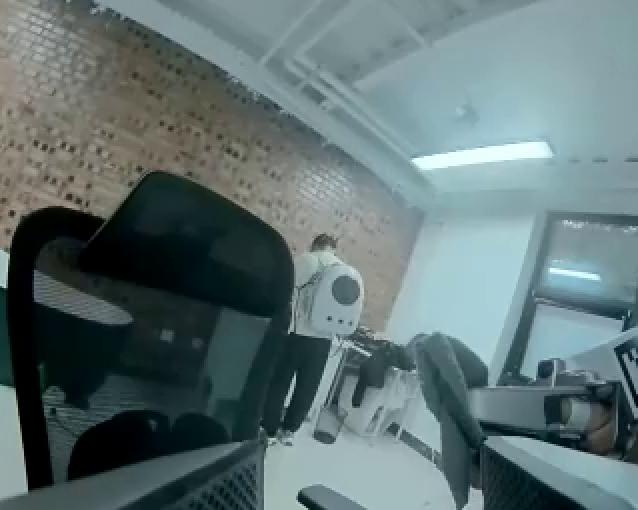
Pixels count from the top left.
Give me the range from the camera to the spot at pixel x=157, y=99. approximately 2.18 m
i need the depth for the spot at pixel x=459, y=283 approximately 2.83 m
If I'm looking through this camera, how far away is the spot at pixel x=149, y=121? approximately 2.17 m
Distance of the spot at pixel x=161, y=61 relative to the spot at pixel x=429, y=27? approximately 1.96 m
